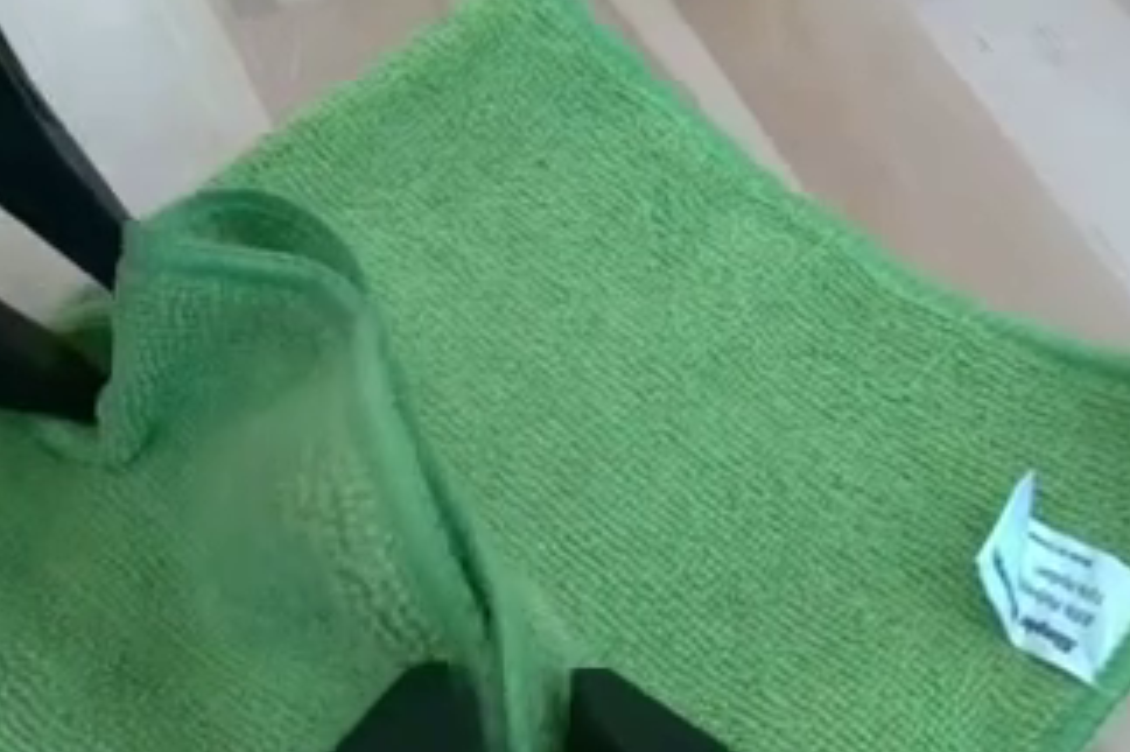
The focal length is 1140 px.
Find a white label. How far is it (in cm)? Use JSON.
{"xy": [1068, 596], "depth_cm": 19.8}
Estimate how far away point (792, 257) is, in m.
0.225
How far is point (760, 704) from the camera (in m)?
0.188
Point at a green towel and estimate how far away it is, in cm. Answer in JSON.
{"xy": [547, 414], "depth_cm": 21.3}
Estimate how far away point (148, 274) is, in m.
0.182
